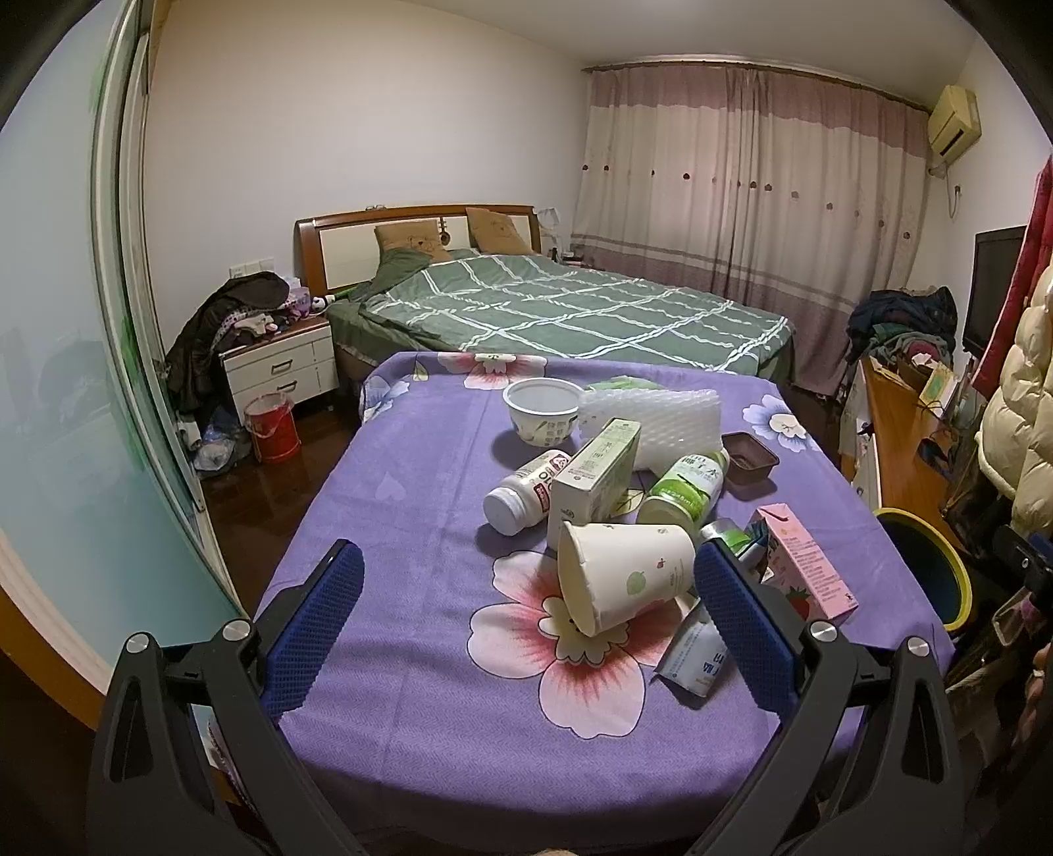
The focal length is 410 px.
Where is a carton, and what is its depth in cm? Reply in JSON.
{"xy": [590, 486], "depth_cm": 28.1}
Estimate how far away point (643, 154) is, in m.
2.68
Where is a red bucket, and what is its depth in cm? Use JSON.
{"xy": [268, 414], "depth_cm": 150.6}
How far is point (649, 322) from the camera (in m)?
1.57
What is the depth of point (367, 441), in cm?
45.4
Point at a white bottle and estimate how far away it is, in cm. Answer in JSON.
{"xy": [517, 504], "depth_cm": 31.7}
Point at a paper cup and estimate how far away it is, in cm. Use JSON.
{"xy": [616, 571], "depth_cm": 24.2}
